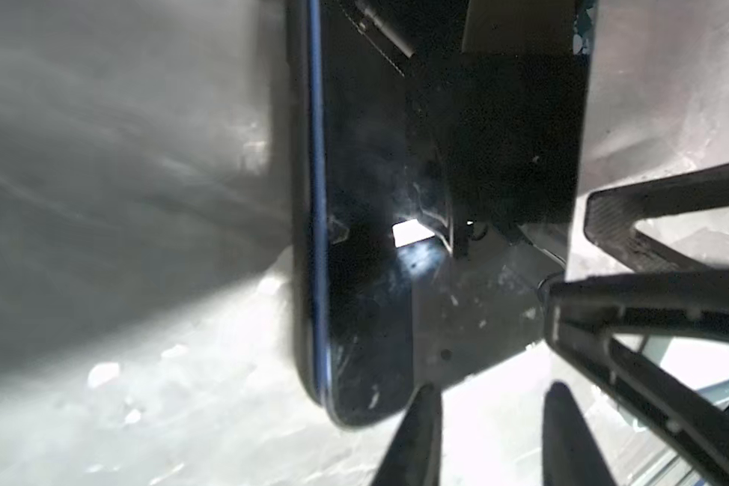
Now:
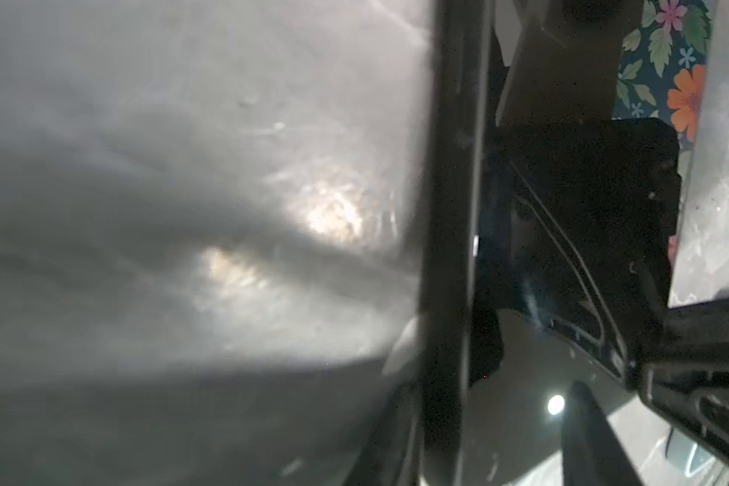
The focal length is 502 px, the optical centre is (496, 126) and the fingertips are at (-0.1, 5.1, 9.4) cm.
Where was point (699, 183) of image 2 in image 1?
[645, 154]
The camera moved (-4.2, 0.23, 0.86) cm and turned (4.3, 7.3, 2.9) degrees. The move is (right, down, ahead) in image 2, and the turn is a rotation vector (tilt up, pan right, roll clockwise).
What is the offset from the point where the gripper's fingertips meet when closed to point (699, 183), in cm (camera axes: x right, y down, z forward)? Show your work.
Same point in image 1: (645, 154)
Lens distortion: small
With the camera's turn undone = (645, 154) rotated by (-4.3, -7.3, -2.9) degrees = (580, 185)
Disparity in x = 580 - 699 = -119 px
Pixels from centre = 580 - 496 = 84 px
Depth = (focal length · move right - pixels from centre · move ahead) / disparity = (502 · (-4.2) - 84 · 0.86) / (-119) = (-2108.4 - 72.24) / (-119) = -2180.64 / (-119) = 18.3 cm
Right of the camera = (x - centre x) · depth / focal length = (699 - 496) · 18.3 / 502 = 7.4 cm
Down from the camera = (y - centre y) · depth / focal length = (183 - 126) · 18.3 / 502 = 2.1 cm
From the fingertips = (right, down, depth) - fingertips = (7.4, 2.1, 18.3) - (-0.1, 5.1, 9.4) = (7.5, -3.0, 8.9) cm
Between the fingers? no
